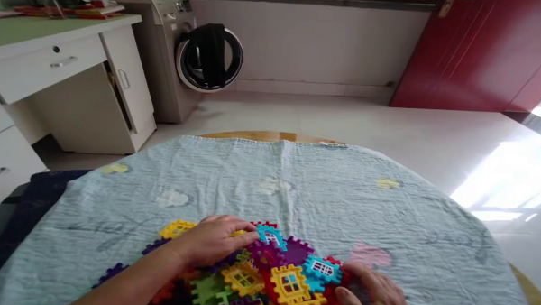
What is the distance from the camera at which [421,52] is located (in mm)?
1906

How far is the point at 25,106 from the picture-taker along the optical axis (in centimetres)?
119.3

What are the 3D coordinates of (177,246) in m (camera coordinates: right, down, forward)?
(-0.111, 0.148, 0.339)

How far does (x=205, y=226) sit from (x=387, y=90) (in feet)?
8.030

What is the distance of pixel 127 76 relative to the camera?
3.823 ft

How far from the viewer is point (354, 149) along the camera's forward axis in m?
0.763

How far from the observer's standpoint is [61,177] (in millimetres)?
599

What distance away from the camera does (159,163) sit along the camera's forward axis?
64.2 cm

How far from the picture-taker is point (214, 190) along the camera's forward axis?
57.7 centimetres

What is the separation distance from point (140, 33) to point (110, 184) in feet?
3.666

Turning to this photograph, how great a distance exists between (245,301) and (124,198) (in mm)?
340

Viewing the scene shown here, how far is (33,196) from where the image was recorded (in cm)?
54.5

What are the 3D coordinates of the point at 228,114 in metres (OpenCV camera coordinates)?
(-0.304, -0.360, 1.987)

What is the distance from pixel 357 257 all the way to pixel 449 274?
147mm

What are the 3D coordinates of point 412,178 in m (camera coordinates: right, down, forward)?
(0.337, 0.082, 0.672)

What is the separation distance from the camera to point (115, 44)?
104.9 centimetres

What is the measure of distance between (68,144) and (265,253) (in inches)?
55.61
